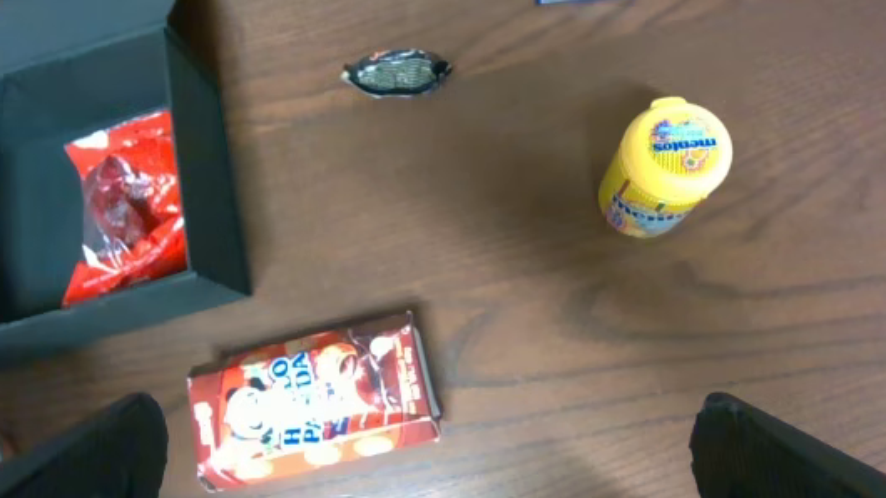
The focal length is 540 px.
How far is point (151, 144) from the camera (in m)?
0.380
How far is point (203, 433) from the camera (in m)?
0.316
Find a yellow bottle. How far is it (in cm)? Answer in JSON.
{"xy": [671, 164], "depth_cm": 28.5}
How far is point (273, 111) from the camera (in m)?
0.429
